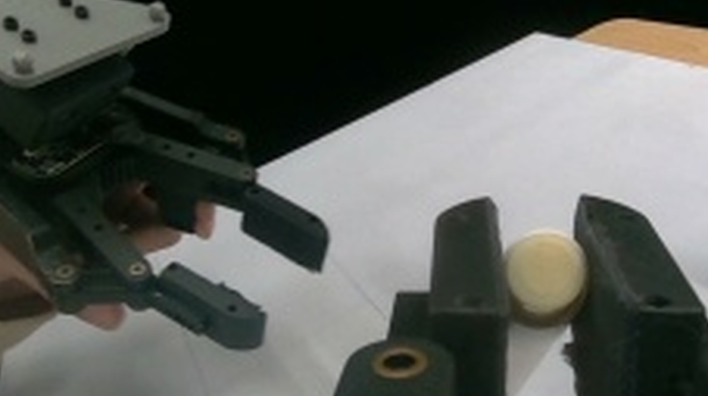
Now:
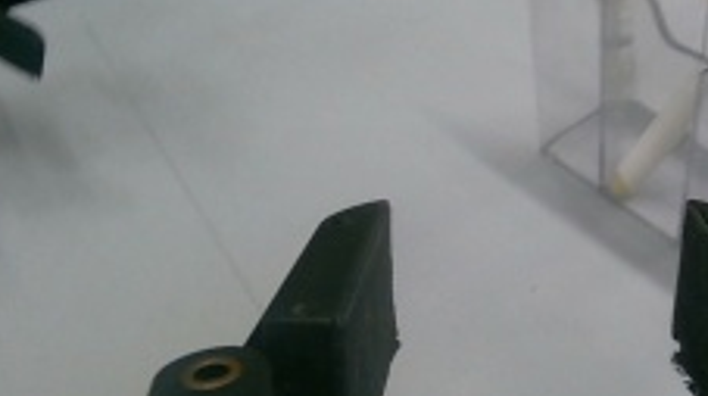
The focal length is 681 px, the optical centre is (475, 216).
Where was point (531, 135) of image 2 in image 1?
out of view
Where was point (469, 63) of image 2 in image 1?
[652, 192]
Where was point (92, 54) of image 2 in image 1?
hidden
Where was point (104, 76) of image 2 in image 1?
hidden
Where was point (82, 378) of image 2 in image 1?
out of view
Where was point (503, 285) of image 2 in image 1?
out of view
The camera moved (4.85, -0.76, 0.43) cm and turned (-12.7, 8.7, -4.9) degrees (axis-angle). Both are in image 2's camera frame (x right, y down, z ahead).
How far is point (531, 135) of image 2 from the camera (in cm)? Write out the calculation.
Match in image 1: out of view, so can't triangulate
Depth: about 32.2 cm
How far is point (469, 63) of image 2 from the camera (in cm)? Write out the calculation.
Match in image 1: (652, 192)
Lens distortion: small
Without the rotation = (652, 192) rotated by (12.7, -8.7, 4.9) degrees = (556, 51)
Parallax in x = 556 - 469 = 87 px
Pixels from centre = 556 - 475 = 81 px
Depth = (focal length * move right - pixels from centre * move ahead) / parallax = (681 * 4.85 - 81 * 0.43) / 87 = (3302.85 - 34.83) / 87 = 3268.02 / 87 = 37.6 cm
